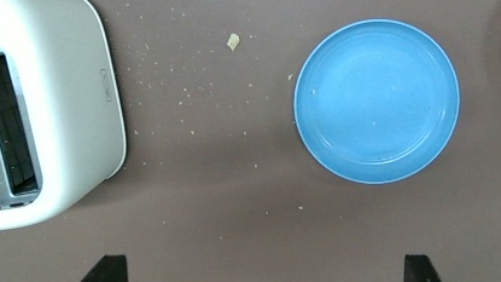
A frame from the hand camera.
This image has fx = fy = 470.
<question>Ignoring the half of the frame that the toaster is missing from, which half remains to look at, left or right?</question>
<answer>left</answer>
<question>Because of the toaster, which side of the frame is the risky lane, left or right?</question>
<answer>left</answer>
